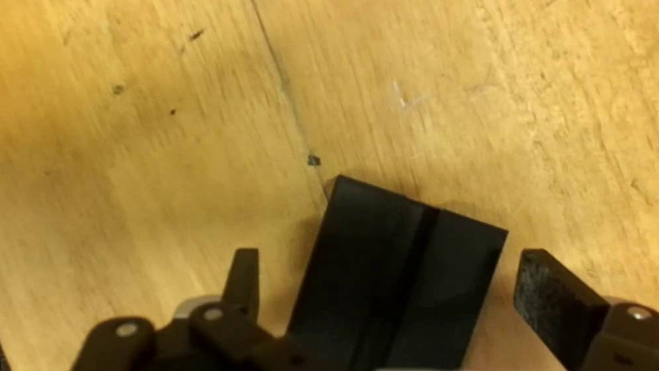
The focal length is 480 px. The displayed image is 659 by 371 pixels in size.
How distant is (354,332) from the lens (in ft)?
0.555

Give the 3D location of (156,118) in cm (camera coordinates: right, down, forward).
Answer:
(-6.7, -2.6, 18.4)

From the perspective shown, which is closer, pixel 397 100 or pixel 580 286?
pixel 580 286

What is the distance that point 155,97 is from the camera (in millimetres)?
184

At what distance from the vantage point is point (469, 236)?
17.1 cm

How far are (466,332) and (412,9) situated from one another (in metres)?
0.120

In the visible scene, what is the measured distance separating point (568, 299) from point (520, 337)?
6.2cm

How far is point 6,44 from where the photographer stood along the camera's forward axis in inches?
7.14

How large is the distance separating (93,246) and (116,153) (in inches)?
1.50

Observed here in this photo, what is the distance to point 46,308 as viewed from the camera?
0.186m

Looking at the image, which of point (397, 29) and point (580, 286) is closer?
point (580, 286)

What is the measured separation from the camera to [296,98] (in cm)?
18.6

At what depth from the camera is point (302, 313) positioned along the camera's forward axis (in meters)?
0.170

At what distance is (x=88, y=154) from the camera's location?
18.4cm

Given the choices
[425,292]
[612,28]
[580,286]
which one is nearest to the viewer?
[580,286]

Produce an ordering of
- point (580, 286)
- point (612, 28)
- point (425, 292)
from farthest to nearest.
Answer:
point (612, 28), point (425, 292), point (580, 286)

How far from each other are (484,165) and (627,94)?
2.30 inches

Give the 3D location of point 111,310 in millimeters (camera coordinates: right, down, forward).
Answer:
(-87, 50, 187)

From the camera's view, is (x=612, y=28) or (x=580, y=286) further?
(x=612, y=28)

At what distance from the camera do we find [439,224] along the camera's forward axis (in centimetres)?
16.9

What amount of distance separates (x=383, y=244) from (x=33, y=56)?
151mm

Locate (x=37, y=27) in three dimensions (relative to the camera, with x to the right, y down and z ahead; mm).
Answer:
(-113, -61, 182)

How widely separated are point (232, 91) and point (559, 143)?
12.5 cm
